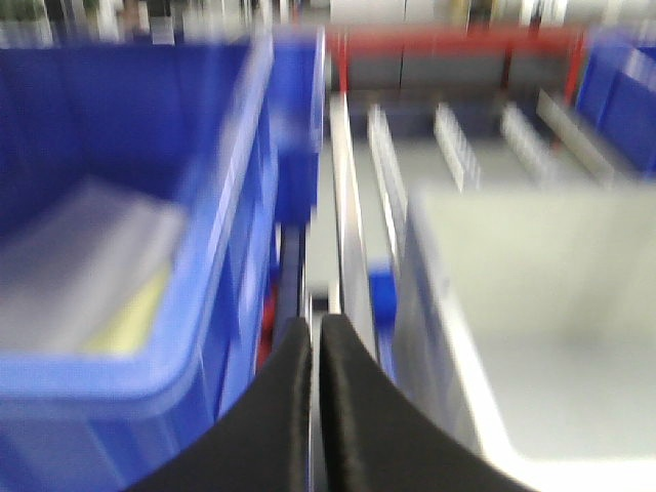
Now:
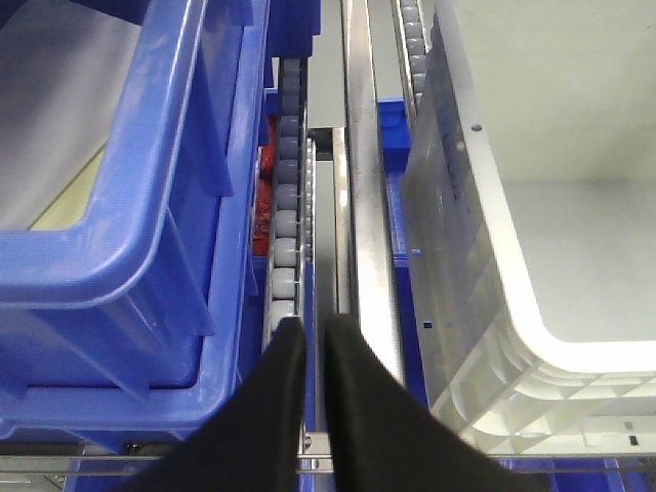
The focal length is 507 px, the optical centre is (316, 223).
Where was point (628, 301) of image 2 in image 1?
[610, 453]
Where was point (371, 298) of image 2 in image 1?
hidden
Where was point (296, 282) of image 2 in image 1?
hidden
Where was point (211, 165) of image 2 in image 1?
[226, 320]
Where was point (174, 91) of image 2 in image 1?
[214, 260]
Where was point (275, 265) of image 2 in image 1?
hidden
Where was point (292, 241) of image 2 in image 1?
hidden
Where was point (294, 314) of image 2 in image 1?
hidden
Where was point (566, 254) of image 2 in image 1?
[547, 408]
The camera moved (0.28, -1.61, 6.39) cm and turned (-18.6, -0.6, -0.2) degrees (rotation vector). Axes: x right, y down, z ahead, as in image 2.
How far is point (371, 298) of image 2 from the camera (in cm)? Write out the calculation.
In image 1: hidden, so can't triangulate
Depth: about 44.6 cm
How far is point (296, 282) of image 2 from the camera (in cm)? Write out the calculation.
In image 1: hidden, so can't triangulate
Depth: about 49.7 cm
